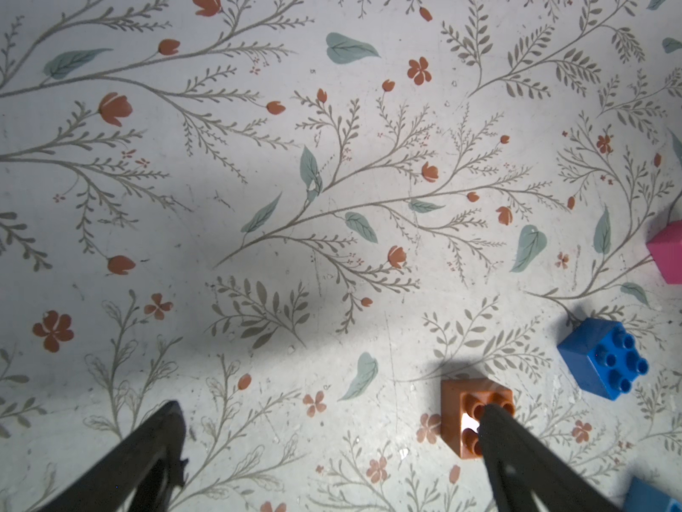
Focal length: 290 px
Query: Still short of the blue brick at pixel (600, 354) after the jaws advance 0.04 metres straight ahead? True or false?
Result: True
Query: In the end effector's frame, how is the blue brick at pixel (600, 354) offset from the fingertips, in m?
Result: 0.149 metres to the right, then 0.033 metres down, then 0.060 metres forward
